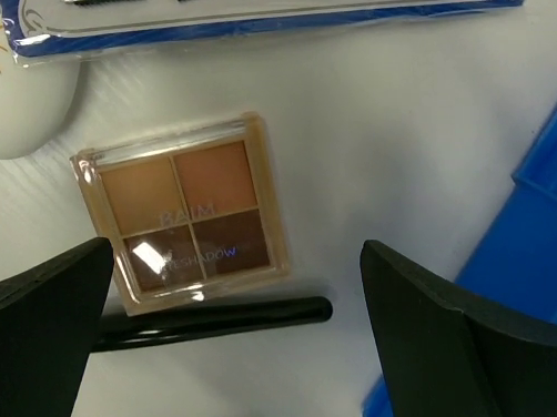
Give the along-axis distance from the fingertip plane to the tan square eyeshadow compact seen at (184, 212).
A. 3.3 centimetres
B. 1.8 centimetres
B. 1.8 centimetres
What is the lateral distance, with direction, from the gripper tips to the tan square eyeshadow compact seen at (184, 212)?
Left 1.9 centimetres.
